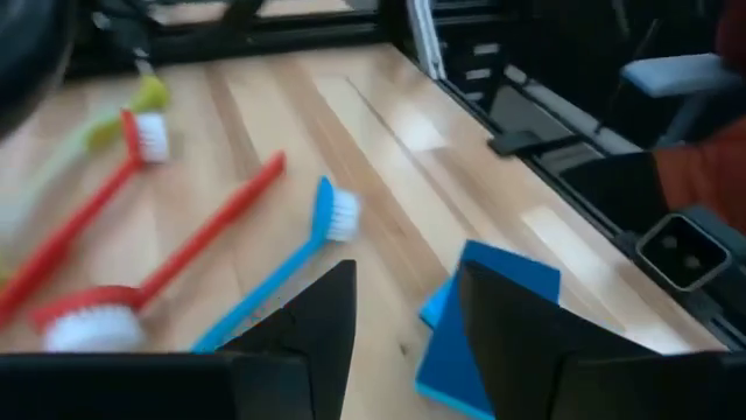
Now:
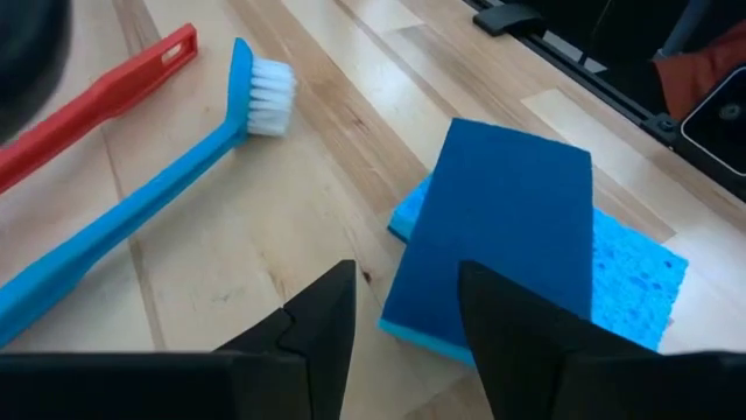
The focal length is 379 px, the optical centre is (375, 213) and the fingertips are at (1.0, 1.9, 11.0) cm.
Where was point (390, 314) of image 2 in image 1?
[423, 381]
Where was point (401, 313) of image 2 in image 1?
[430, 381]
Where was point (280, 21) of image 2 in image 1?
[340, 141]
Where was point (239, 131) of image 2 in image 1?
[321, 241]
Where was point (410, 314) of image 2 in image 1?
[438, 379]
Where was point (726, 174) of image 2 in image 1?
[671, 287]
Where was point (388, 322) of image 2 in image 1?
[420, 384]
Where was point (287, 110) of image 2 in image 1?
[353, 228]
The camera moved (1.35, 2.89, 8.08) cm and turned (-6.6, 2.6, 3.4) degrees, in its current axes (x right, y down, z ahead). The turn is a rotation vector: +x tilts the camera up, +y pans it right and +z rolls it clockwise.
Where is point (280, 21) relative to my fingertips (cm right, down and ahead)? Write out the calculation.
Match in image 1: (340, 141)
Lens distortion: small
Without the rotation = (340, 141) rotated by (6.6, -2.6, -3.4) degrees = (316, 97)
Disparity in y = 97 − 21 = 76 px
Pixels from centre = 97 − 213 = -116 px
Depth = (focal length × move down − pixels from centre × move ahead) ÷ disparity = (379 × 2.89 − (-116) × 8.08) ÷ 76 = (1095.31 − (-937.28)) ÷ 76 = 2032.59 ÷ 76 = 26.7 cm
Right of the camera = (x − centre x) × depth ÷ focal length = (280 − 375) × 26.7 ÷ 379 = -6.7 cm
Down from the camera = (y − centre y) × depth ÷ focal length = (21 − 213) × 26.7 ÷ 379 = -13.5 cm
From the fingertips = (right, down, depth) − fingertips = (-6.7, -13.5, 26.7) − (1.0, 1.9, 11.0) = (-7.7, -15.4, 15.7) cm
Between the fingers? no
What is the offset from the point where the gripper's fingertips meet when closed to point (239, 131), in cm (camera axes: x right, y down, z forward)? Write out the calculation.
Match in image 1: (321, 241)
Lens distortion: small
Without the rotation = (321, 241) rotated by (6.6, -2.6, -3.4) degrees = (304, 201)
Disparity in y = 201 − 131 = 70 px
Pixels from centre = 201 − 213 = -12 px
Depth = (focal length × move down − pixels from centre × move ahead) ÷ disparity = (379 × 2.89 − (-12) × 8.08) ÷ 70 = (1095.31 − (-96.96)) ÷ 70 = 1192.27 ÷ 70 = 17.0 cm
Right of the camera = (x − centre x) × depth ÷ focal length = (239 − 375) × 17.0 ÷ 379 = -6.1 cm
Down from the camera = (y − centre y) × depth ÷ focal length = (131 − 213) × 17.0 ÷ 379 = -3.7 cm
From the fingertips = (right, down, depth) − fingertips = (-6.1, -3.7, 17.0) − (1.0, 1.9, 11.0) = (-7.1, -5.6, 6.0) cm
Between the fingers? no
